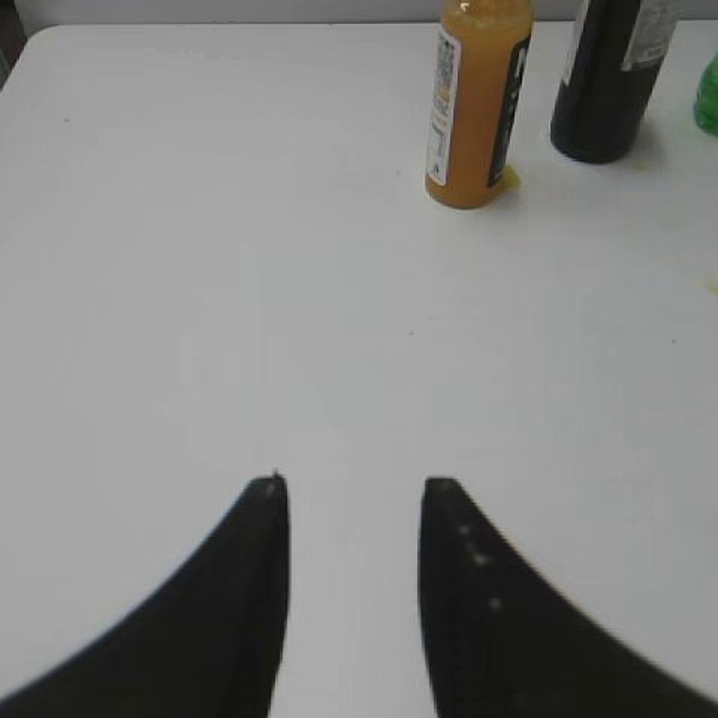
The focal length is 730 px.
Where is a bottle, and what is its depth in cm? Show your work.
Location: (483, 33)
Edge pixels: (434, 94), (514, 107)
Span in the image = √((514 - 434)² + (107 - 94)²) = 81 px
Physical span ≈ 4.4 cm
Depth = focal length × physical span / span in the image = 730 × 4.4 / 81 = 39.7 cm
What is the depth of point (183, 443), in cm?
34.3
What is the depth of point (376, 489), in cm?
32.7
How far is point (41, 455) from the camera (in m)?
0.34
